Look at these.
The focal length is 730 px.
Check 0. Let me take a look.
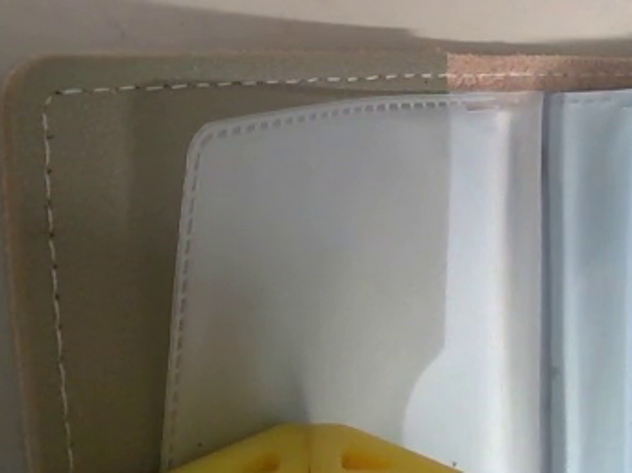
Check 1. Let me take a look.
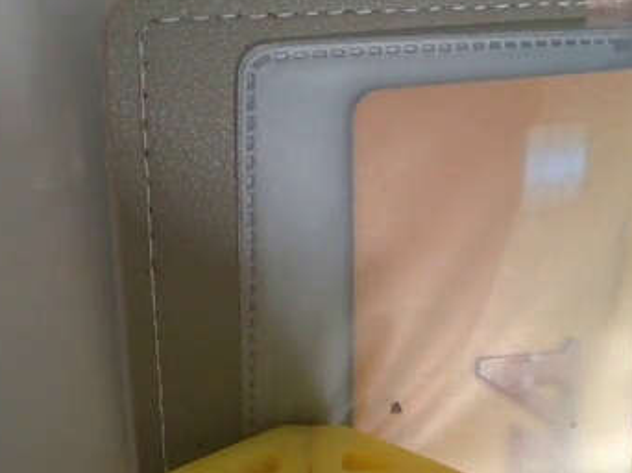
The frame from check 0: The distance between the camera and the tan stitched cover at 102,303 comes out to 8.2 centimetres.
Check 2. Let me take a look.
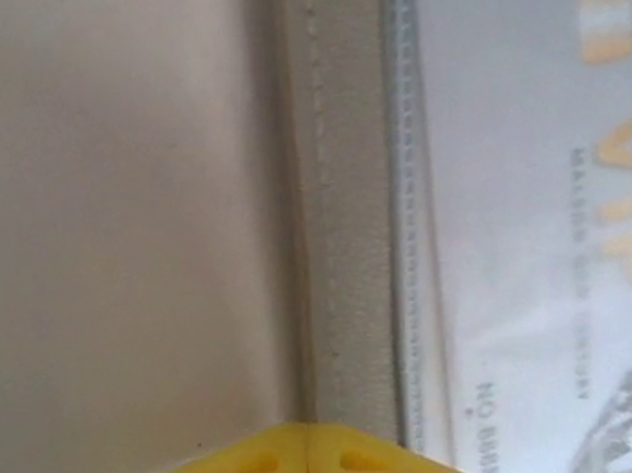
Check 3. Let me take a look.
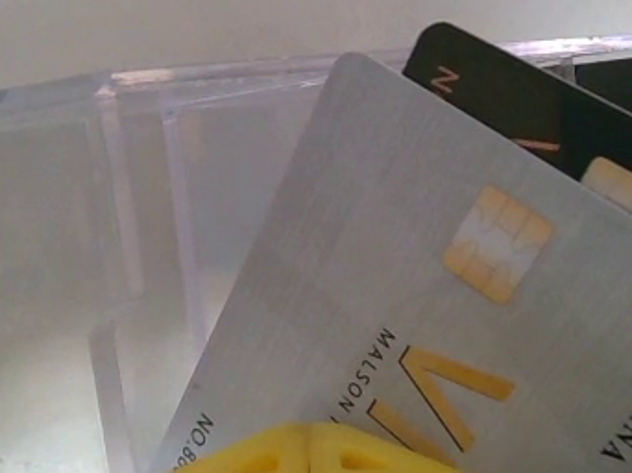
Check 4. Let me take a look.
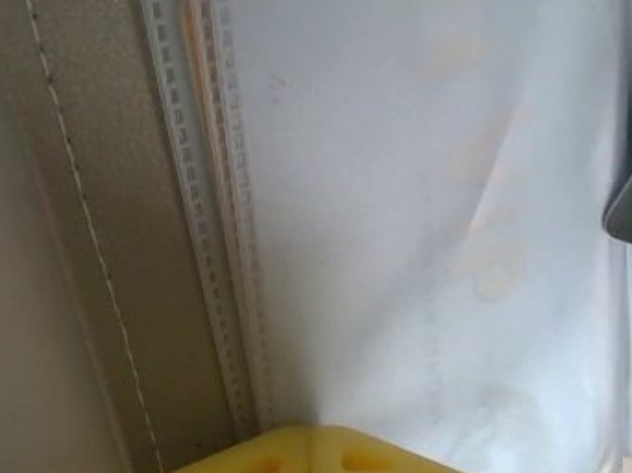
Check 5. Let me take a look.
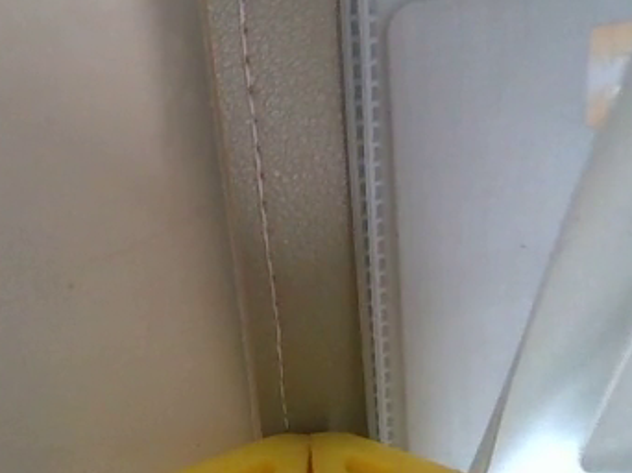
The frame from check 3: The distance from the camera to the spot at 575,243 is 7.4 centimetres.
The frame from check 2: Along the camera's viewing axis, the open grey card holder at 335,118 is 8.8 centimetres out.
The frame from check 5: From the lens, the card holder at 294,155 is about 7.5 centimetres away.
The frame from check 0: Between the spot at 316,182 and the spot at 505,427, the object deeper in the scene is the spot at 505,427.
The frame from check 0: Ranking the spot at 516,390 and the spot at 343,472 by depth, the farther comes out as the spot at 516,390.
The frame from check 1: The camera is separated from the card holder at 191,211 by 7.5 centimetres.
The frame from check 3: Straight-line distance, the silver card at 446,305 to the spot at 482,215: 1.1 centimetres.
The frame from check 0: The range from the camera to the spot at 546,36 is 10.8 centimetres.
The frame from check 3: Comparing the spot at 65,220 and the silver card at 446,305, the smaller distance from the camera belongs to the silver card at 446,305.
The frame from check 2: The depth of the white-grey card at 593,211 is 10.0 centimetres.
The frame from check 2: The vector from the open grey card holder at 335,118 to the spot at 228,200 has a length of 1.6 centimetres.
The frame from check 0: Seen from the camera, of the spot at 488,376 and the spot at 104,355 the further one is the spot at 488,376.
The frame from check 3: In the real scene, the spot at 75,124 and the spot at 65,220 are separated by 1.5 centimetres, point to point.
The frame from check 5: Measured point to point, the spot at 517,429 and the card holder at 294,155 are 5.1 centimetres apart.
